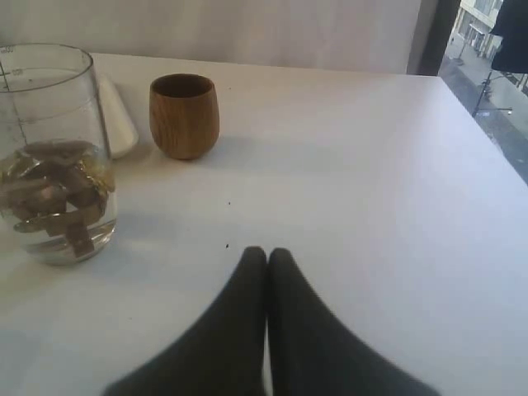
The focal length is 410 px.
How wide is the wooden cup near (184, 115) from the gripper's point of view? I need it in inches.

2.9 in.

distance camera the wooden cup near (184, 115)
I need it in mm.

419 mm.

